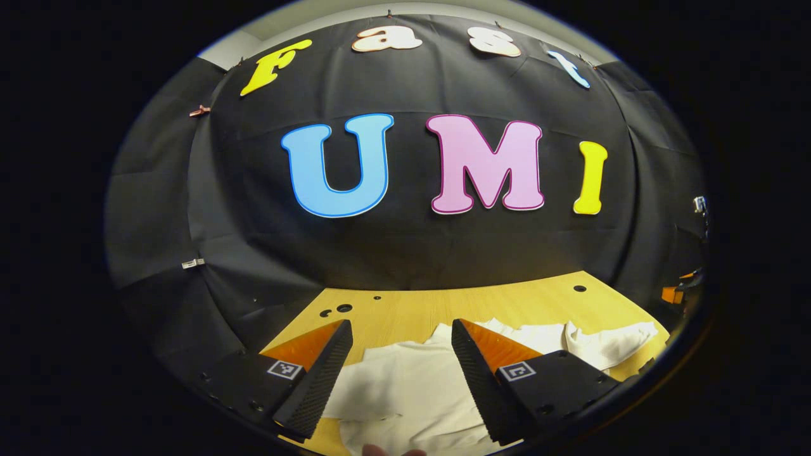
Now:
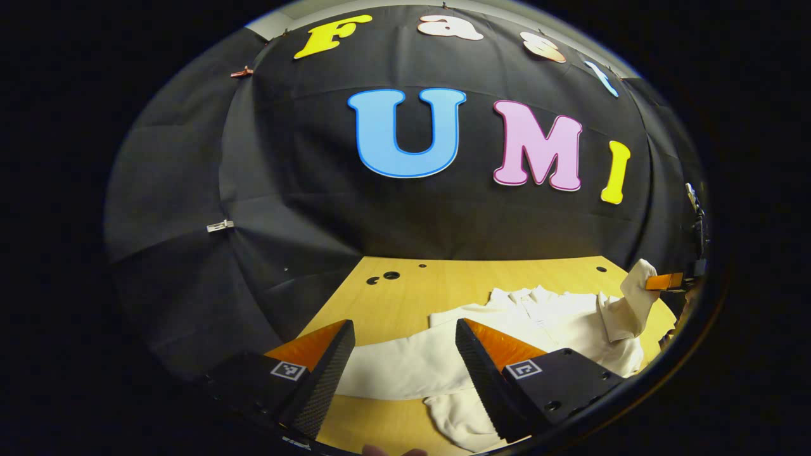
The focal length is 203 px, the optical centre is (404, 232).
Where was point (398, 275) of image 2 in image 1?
[351, 307]
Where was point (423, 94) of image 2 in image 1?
[348, 124]
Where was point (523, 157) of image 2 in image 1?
[466, 179]
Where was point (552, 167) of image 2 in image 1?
[504, 185]
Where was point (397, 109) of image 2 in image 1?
[324, 145]
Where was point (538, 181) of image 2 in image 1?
[488, 204]
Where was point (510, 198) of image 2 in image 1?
[459, 225]
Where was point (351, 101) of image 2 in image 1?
[283, 142]
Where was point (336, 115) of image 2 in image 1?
[274, 156]
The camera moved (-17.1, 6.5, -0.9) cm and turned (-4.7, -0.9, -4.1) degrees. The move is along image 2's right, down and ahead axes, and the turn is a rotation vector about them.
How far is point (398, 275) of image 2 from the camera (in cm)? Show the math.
Match in image 1: (351, 307)
Lens distortion: too large to triangulate
Depth by eye: about 63.8 cm
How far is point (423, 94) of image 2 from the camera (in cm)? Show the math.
Match in image 1: (348, 124)
Lens distortion: too large to triangulate
Depth by eye: about 45.0 cm
